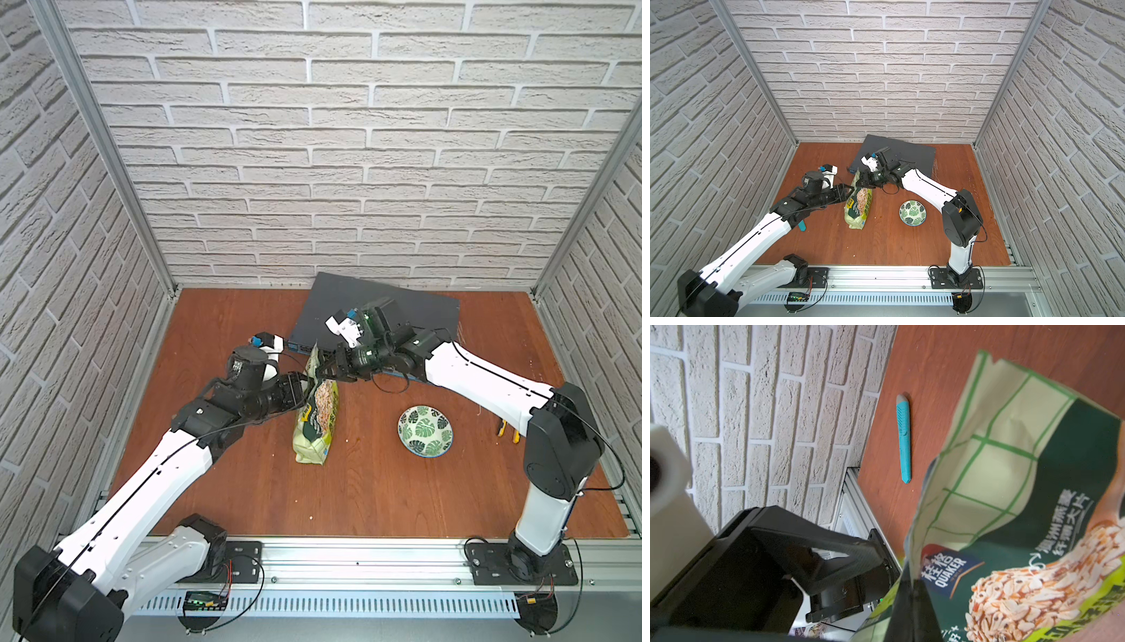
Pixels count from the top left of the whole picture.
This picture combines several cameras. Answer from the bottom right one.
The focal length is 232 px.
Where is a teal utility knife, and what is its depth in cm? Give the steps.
Pixel: (904, 439)
Edges: (902, 393), (906, 483)
Size in the image = sqrt((906 - 902)**2 + (483 - 393)**2) = 90 px
Actual size ~ 15.9 cm
Depth = focal length * actual size / size in the image = 232 * 15.9 / 90 = 41.0 cm
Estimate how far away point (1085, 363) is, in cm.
21.6
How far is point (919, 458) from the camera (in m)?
0.415
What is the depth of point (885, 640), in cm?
6.5
